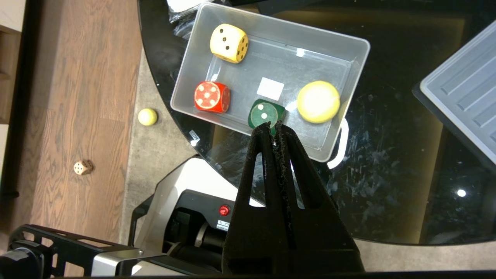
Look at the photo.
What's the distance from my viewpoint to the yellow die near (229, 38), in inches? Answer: It's roughly 15.6 in from the lens.
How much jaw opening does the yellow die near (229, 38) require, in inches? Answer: It's about 2.5 in across.
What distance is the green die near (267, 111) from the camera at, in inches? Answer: 15.3 in.
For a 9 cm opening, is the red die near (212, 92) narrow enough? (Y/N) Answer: Y
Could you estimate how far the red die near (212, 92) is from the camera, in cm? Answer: Around 40.8 cm.
